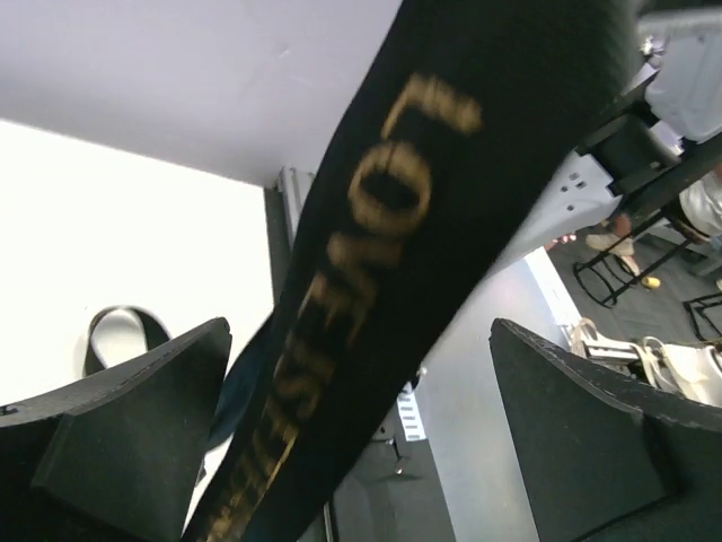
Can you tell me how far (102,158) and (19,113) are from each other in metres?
0.129

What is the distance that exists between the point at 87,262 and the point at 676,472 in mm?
470

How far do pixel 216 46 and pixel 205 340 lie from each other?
513mm

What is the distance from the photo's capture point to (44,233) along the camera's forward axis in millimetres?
412

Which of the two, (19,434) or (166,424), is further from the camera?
(166,424)

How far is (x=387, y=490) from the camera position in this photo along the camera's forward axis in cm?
43.8

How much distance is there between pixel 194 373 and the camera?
11.9 centimetres

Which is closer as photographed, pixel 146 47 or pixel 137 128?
pixel 146 47

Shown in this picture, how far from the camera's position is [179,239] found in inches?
19.31

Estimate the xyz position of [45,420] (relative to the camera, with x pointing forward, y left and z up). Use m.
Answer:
(0.066, 0.047, -0.021)

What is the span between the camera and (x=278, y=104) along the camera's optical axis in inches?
23.66

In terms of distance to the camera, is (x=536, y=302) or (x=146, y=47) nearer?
(x=146, y=47)

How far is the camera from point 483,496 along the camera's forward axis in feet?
1.635

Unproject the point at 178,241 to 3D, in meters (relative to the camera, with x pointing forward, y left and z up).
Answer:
(0.488, 0.199, 0.047)

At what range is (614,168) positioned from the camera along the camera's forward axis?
34.4 cm

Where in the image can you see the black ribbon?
(417, 248)

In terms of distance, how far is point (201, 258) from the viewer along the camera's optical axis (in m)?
0.491

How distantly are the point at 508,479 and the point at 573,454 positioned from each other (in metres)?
0.499
